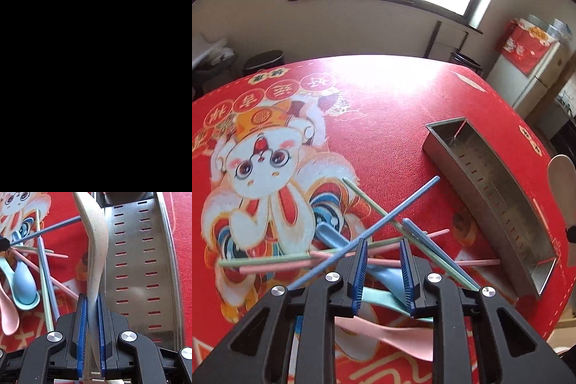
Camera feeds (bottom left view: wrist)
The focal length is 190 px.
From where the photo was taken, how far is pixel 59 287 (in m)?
0.256

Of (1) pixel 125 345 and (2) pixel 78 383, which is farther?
(2) pixel 78 383

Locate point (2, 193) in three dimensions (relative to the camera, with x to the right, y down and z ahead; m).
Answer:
(-0.248, -0.242, 0.414)

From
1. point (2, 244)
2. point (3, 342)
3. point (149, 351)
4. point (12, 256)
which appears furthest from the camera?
point (12, 256)

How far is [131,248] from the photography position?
24.3 centimetres

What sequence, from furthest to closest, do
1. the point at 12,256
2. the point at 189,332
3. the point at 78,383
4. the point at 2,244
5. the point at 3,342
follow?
the point at 12,256 → the point at 3,342 → the point at 2,244 → the point at 78,383 → the point at 189,332

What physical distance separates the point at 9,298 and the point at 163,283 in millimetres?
236

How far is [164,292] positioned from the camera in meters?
0.213

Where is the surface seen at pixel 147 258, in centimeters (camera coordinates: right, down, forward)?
(6.5, -3.6, 23.2)

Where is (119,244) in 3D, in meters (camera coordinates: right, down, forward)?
(0.032, -0.057, 0.250)

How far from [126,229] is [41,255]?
12.8 cm

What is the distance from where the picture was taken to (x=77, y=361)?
73 mm

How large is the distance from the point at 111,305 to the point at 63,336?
155 mm

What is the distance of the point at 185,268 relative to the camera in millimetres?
211

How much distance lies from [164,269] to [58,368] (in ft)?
0.608

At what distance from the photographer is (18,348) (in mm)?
262

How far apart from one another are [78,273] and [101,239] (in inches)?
6.31

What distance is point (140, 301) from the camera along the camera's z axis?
22.1cm

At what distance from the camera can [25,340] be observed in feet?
0.861

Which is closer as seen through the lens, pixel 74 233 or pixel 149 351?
pixel 149 351

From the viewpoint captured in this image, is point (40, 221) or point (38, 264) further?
point (40, 221)

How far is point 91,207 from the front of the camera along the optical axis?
102 mm

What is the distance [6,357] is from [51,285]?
188 millimetres
